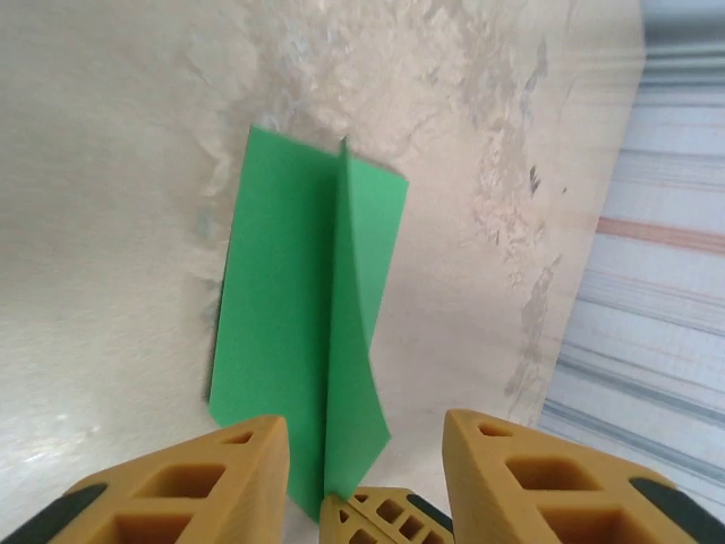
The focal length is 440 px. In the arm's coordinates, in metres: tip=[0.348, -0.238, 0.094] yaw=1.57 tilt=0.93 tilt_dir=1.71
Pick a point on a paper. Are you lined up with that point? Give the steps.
Paper: pixel (297, 351)
Going straight down, the gripper lands at: (164, 326)
Offset right in the image ≈ 0.055 m
Offset up in the image ≈ -0.033 m
Image right, in the arm's axes = (cos(yaw), sin(yaw)) = (cos(1.57), sin(1.57)) = (0.001, 1.000)
Image up, in the arm's axes = (-sin(yaw), cos(yaw)) = (-1.000, 0.001)
Move = offset right × image right + offset up × image up = 0.055 × (0.001, 1.000) + (-0.033) × (-1.000, 0.001) = (0.033, 0.055) m
Goal = tip + move = (0.348, -0.238) + (0.033, 0.055) = (0.381, -0.183) m
Length of the move = √(0.033² + 0.055²) = 0.064 m
Lined up (within 0.02 m)? 0.064 ≥ 0.02, so no
